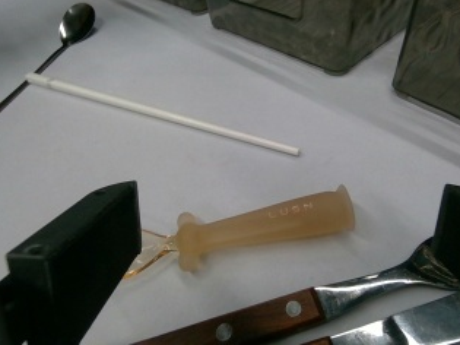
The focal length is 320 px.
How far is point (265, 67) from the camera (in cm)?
24.1
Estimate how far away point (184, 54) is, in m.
0.27
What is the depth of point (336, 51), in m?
0.21
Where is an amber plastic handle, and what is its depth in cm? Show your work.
Location: (266, 225)
Edges: (175, 245), (353, 212)
Span in the image = sqrt((353 - 175)^2 + (245 - 212)^2) = 181 px
Actual span ≈ 8.0 cm
Distance from the camera = focal length * actual span / span in the image = 320 * 8.0 / 181 = 14.1 cm
